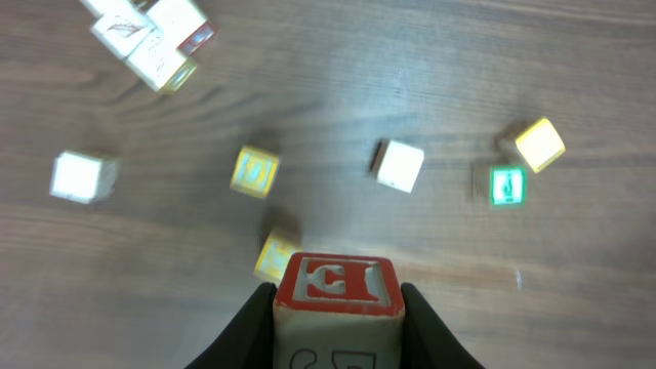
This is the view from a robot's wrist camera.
The vertical direction in the picture that takes the yellow cube at [256, 168] to the wooden cube at [338, 302] is down.
Pushing the yellow cube at [256, 168] to the wooden cube at [338, 302] moves it, in depth from the camera, closer
